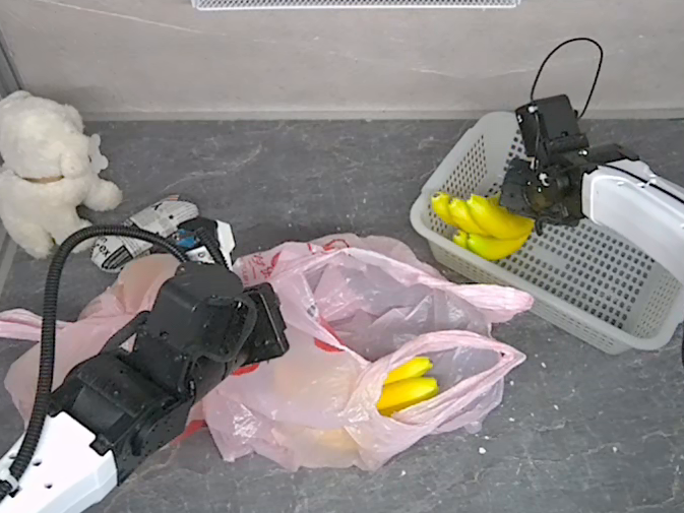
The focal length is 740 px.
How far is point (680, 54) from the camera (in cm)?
117.5
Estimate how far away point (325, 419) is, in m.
0.74
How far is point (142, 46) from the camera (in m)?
1.17
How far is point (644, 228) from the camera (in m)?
0.66
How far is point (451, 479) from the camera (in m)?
0.86
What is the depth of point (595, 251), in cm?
105.6
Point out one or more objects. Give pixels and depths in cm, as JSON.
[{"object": "white teddy bear", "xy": [49, 184], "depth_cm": 99.7}]
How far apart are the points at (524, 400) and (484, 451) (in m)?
0.08
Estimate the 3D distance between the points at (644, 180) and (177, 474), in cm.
61.4
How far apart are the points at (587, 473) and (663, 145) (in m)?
0.57
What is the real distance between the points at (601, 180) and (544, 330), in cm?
33.2
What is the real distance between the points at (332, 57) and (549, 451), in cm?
65.3
